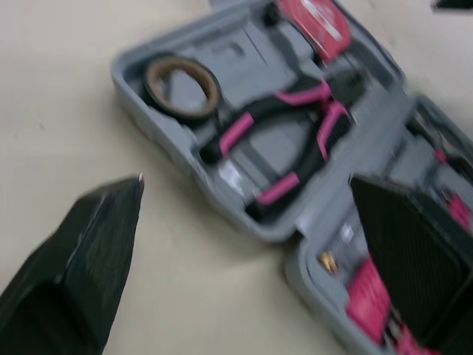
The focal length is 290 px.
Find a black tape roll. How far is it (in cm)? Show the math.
Location: (163, 64)
Endpoints: (146, 67), (217, 109)
Size in the image = sqrt((217 - 146)**2 + (109 - 67)**2) = 82 px
Actual size ~ 4.5 cm
Distance = focal length * actual size / size in the image = 290 * 4.5 / 82 = 15.9 cm
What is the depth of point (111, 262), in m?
0.07
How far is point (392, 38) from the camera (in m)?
0.29
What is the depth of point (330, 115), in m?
0.19
